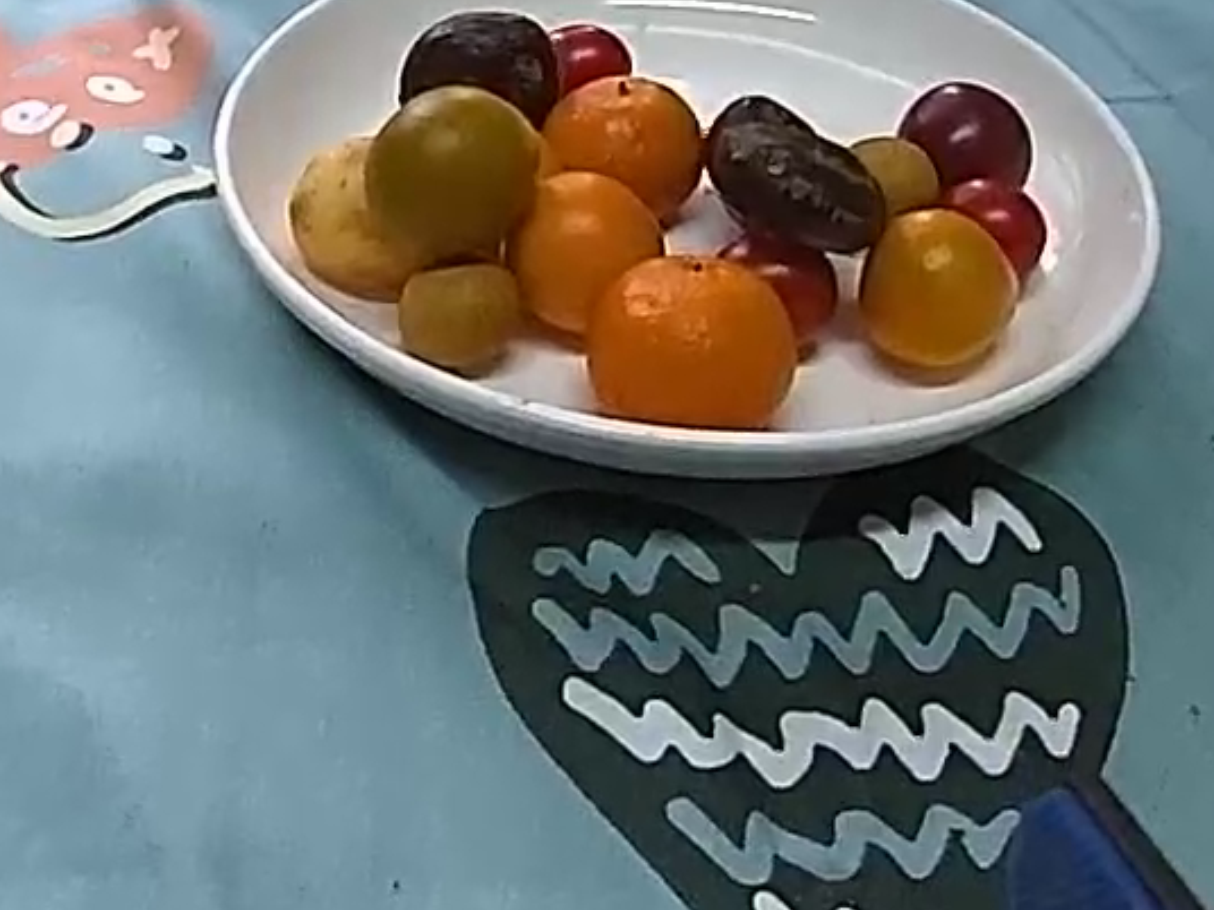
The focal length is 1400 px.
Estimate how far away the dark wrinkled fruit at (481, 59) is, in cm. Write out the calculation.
Actual span ≈ 4.0 cm
Endpoints: (412, 47), (557, 74)
Apparent span = √((557 − 412)² + (74 − 47)²) = 147 px
Distance = focal length × actual span ÷ apparent span = 1400 × 4.0 ÷ 147 = 38.1 cm
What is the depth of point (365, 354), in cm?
29.6
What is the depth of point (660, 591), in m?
0.29
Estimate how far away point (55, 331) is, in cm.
34.9
